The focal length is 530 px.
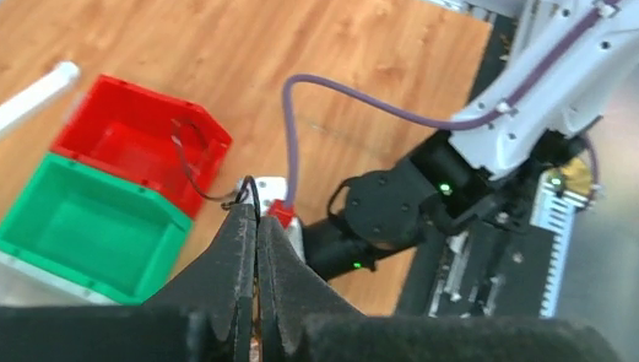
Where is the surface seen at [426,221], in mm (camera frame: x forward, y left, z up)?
(448, -86, -33)

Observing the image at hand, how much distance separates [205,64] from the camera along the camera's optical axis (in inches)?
29.31

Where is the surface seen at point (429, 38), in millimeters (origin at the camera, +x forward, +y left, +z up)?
(813, -165, 215)

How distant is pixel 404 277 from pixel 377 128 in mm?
206

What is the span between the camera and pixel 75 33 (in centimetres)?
74.2

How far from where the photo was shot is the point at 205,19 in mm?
781

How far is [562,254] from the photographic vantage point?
68.1 cm

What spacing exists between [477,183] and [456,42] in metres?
0.430

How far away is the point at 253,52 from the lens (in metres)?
0.765

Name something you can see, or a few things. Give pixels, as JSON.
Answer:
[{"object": "black cable", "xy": [248, 187]}]

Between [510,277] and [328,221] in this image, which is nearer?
[328,221]

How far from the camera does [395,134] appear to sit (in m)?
0.731

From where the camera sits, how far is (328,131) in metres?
0.720

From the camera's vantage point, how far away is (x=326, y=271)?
0.488 metres

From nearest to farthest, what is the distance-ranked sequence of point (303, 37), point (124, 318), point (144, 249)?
point (124, 318), point (144, 249), point (303, 37)

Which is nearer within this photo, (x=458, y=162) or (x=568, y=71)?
(x=568, y=71)

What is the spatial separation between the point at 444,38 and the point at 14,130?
63.2 centimetres

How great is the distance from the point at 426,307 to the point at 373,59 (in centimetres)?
35.8
